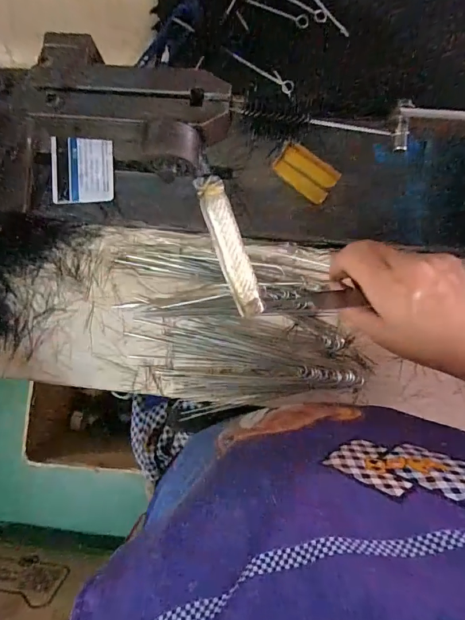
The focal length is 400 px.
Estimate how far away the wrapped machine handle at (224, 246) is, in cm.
25.6
